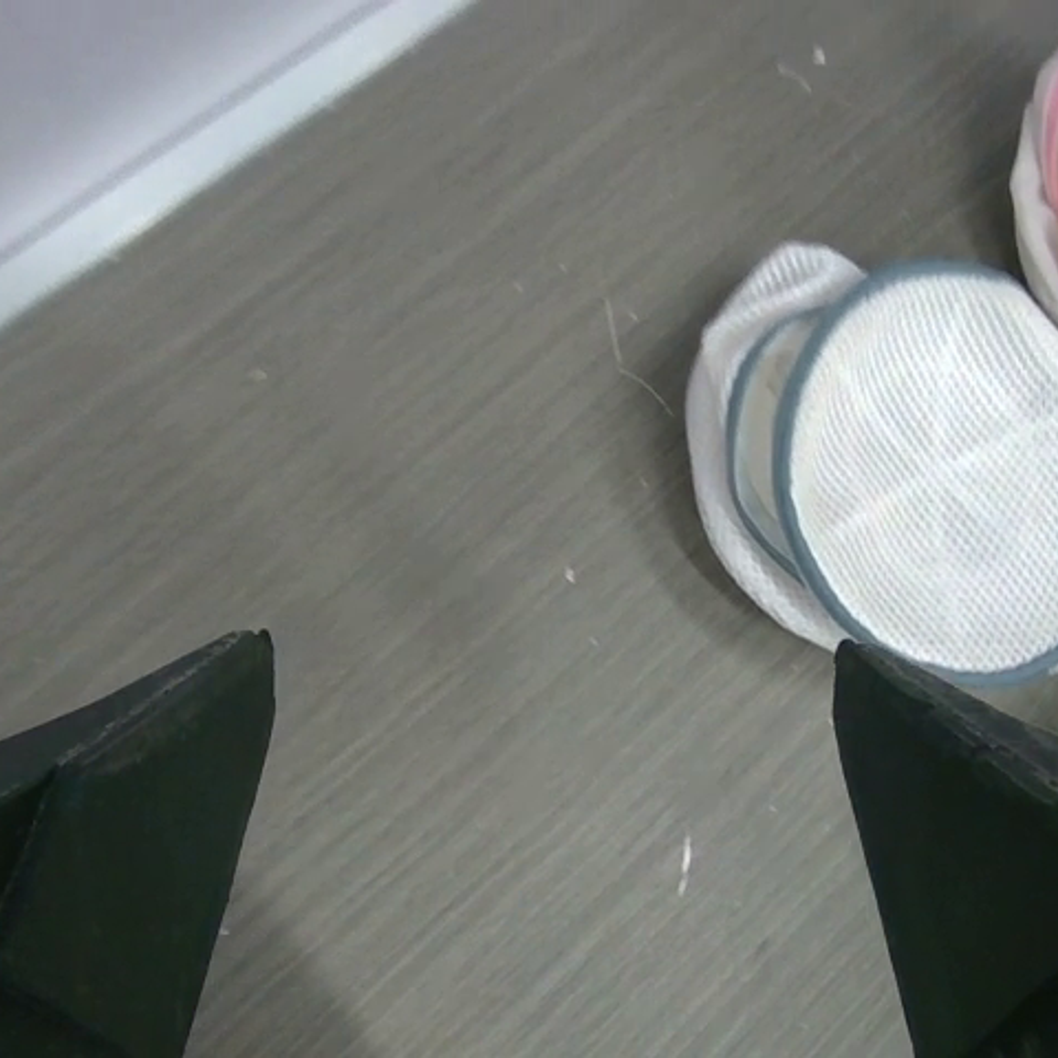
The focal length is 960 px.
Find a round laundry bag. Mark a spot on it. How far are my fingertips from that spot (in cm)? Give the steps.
Where the fingertips would meet: pixel (549, 649), depth ≈ 14.9 cm
Round laundry bag: pixel (913, 468), depth ≈ 36.6 cm
Ahead = object depth - fingertip depth = 36.6 - 14.9 = 21.7 cm
Right of the fingertips ≈ 13.7 cm
Down from the fingertips ≈ -4.4 cm
Distance = sqrt(ahead^2 + right^2 + down^2) = sqrt(21.7^2 + 13.7^2 + (-4.4)^2) = 26.0 cm
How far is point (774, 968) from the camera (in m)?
0.380
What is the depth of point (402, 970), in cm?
35.8
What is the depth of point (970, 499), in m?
0.370
